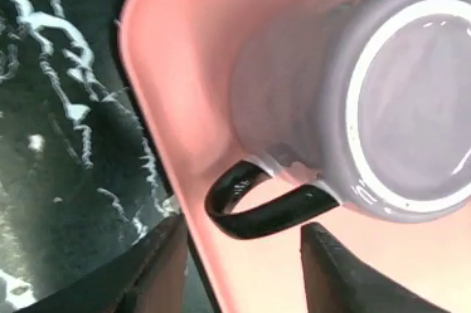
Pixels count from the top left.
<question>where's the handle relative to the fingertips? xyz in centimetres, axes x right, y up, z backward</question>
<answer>2.0, 0.7, -1.7</answer>
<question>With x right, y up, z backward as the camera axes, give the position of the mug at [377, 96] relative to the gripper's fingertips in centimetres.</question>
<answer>4.1, 4.1, -0.4</answer>
